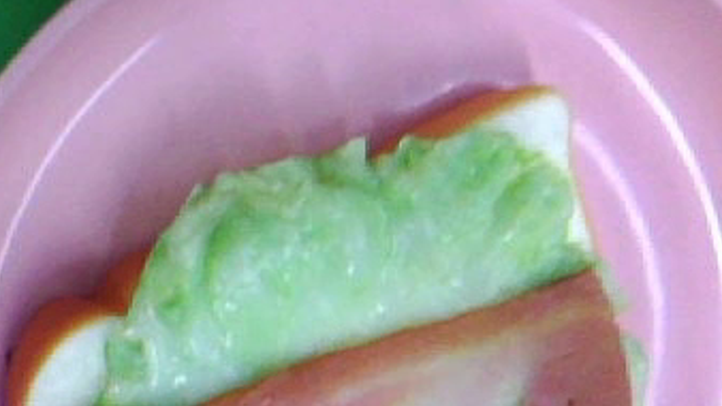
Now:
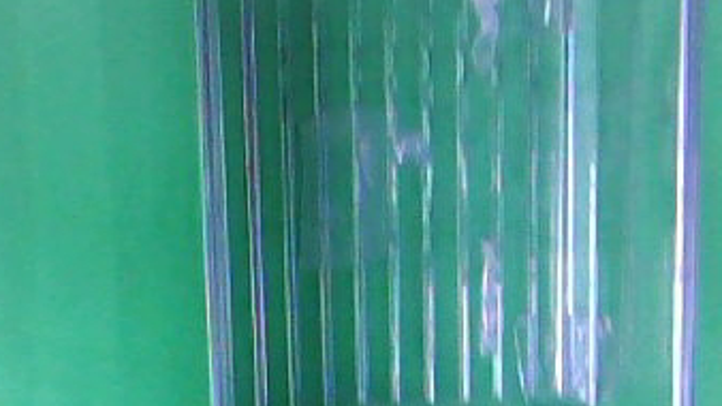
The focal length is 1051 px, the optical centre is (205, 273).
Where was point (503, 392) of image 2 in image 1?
out of view
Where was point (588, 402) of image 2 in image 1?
out of view
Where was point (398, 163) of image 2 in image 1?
out of view
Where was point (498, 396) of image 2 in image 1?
out of view
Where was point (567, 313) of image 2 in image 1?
out of view
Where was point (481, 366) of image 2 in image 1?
out of view
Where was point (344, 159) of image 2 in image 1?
out of view
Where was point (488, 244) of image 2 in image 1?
out of view
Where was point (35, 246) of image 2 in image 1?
out of view
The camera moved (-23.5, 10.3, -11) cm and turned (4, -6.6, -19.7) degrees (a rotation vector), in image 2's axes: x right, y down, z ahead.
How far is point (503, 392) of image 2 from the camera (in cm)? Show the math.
Same point in image 1: out of view, so can't triangulate
Depth ≈ 34.3 cm
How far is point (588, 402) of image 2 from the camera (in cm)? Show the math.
Same point in image 1: out of view, so can't triangulate
Depth ≈ 34.6 cm
